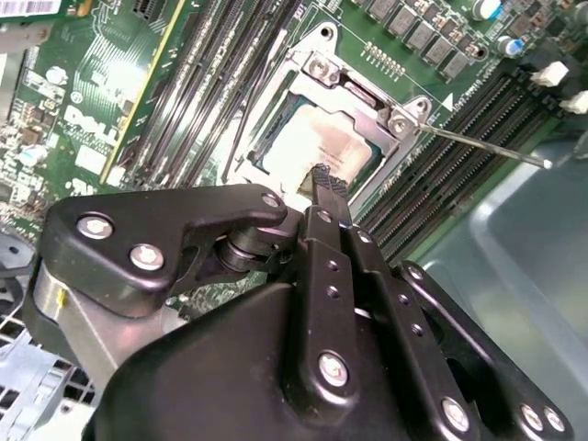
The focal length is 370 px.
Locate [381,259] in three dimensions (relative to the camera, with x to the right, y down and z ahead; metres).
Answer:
(0.029, 0.013, 0.117)

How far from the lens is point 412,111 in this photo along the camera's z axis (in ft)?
0.565

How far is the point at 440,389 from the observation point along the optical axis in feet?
0.225

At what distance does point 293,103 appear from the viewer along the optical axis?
168mm

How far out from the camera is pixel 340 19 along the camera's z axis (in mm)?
153

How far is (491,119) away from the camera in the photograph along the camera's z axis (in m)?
0.171

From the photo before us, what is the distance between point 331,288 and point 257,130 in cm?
11.2

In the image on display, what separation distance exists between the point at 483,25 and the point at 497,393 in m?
0.146

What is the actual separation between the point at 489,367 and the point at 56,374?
9.94 inches

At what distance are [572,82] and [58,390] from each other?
31.8 cm

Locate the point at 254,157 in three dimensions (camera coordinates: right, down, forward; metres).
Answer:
(-0.019, -0.030, 0.181)

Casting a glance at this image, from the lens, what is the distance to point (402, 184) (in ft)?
0.623

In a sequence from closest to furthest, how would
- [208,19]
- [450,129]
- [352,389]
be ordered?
1. [352,389]
2. [208,19]
3. [450,129]

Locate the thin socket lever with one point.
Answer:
(478, 144)

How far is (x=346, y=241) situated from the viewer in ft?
0.399

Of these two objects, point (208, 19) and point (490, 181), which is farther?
point (490, 181)

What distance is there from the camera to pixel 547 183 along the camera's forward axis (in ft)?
0.572

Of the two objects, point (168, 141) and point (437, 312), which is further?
point (168, 141)

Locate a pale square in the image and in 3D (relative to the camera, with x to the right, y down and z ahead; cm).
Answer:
(307, 139), at (0.7, -3.8, 17.3)
